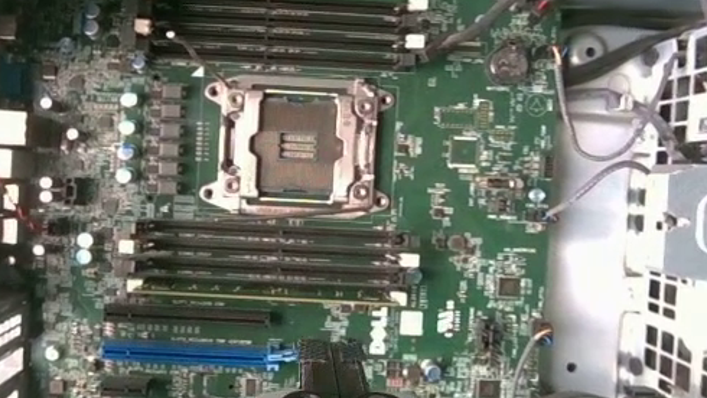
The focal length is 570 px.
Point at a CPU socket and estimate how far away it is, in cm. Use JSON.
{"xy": [296, 137], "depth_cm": 31.2}
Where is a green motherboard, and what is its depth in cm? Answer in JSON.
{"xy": [264, 178], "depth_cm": 31.1}
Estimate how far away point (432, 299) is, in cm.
31.6
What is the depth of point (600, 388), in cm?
33.4
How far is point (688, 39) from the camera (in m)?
0.306
